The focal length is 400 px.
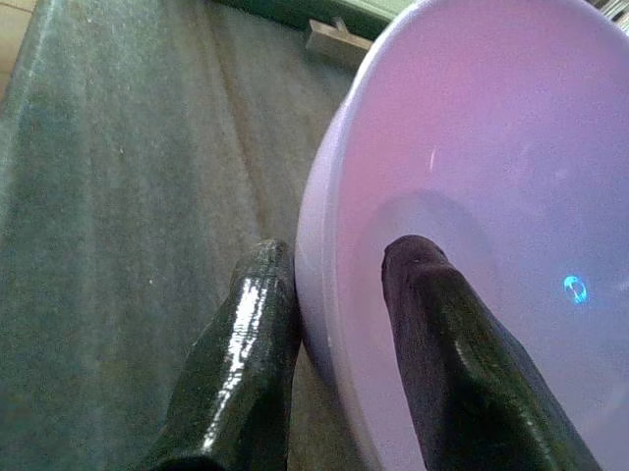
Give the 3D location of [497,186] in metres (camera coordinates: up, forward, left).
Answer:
(0.018, 0.163, -0.075)

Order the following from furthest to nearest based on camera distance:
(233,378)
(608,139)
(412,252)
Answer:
(608,139)
(412,252)
(233,378)

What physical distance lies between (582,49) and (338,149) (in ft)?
0.384

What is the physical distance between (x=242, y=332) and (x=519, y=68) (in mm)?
134

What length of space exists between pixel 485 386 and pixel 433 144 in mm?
106

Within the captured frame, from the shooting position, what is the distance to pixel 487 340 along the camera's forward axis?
2.50 inches

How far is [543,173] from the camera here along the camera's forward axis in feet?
0.537

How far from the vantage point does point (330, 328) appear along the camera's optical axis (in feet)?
0.237

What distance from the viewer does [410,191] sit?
15.0 cm

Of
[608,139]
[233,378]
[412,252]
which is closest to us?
[233,378]

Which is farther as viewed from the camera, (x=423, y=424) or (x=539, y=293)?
(x=539, y=293)

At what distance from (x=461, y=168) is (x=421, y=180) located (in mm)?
19

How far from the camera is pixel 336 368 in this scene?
71 millimetres

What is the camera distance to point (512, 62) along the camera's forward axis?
0.449 ft

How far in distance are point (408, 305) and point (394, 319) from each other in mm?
12

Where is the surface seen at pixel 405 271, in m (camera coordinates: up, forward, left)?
(-0.008, 0.081, -0.018)

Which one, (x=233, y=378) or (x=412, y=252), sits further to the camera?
(x=412, y=252)

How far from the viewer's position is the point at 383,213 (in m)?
0.143

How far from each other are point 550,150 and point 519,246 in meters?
0.041

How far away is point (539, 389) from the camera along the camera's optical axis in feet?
0.198

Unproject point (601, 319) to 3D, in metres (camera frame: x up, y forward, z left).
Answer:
(-0.037, 0.163, -0.118)

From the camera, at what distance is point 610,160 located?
0.517 ft
